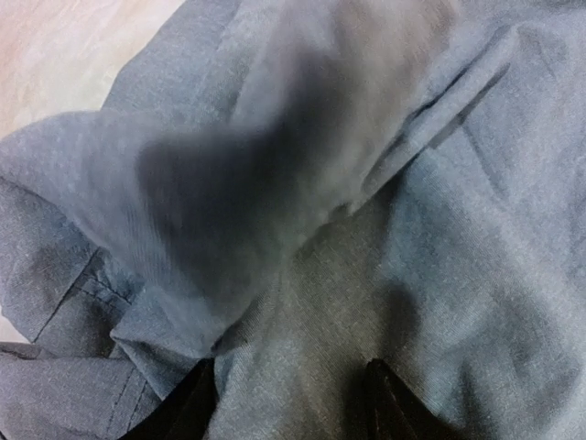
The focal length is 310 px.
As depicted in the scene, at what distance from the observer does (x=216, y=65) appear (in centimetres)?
12.4

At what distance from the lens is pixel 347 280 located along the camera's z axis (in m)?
0.103

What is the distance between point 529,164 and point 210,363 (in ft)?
0.474

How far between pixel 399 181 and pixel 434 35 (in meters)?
0.073

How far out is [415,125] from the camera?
0.110 m

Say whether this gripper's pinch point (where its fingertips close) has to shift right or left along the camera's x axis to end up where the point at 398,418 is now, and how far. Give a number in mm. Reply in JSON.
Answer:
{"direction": "right", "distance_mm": 25}

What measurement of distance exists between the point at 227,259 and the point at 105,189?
65 mm

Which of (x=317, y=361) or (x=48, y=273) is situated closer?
(x=317, y=361)

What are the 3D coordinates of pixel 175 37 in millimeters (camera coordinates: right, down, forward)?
(-59, -90, 133)

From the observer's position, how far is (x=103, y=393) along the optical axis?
102mm

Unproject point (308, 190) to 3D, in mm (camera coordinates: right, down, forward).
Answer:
(6, -9, 106)

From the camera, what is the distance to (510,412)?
0.268 feet

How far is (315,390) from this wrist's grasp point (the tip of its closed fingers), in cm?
0.9

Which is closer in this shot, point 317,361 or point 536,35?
point 317,361

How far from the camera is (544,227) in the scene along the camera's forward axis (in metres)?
0.098

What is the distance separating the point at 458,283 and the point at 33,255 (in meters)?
0.187

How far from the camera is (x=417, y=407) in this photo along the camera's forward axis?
2.44 inches

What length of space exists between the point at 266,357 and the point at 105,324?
0.239 feet

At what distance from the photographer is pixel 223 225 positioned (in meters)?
0.107

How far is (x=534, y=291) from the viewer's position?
90mm

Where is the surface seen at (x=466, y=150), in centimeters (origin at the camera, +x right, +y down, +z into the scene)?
(6.9, -2.5, 10.8)

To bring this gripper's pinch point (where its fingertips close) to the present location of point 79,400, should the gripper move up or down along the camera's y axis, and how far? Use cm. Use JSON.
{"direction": "down", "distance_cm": 3.0}

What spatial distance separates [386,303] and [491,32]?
5.58 inches

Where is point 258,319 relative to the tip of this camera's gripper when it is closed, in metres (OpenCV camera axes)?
(-0.011, -0.018, 0.007)
